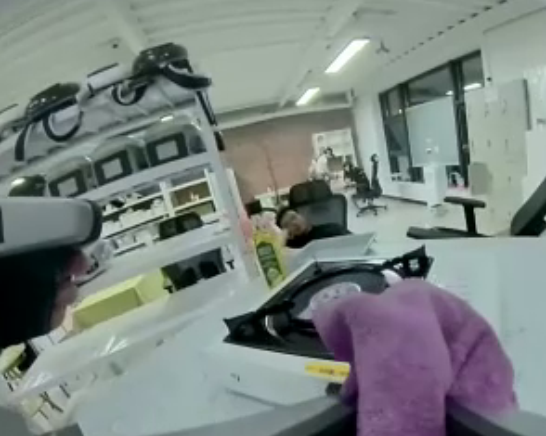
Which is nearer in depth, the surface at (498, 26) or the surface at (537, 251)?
surface at (537, 251)
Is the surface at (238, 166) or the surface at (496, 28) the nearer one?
surface at (496, 28)
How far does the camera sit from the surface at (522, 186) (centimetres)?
214
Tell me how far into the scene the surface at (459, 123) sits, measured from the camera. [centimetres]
376
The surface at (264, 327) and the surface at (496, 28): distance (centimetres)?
414
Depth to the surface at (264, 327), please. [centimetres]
33
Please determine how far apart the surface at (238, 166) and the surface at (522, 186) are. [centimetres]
520
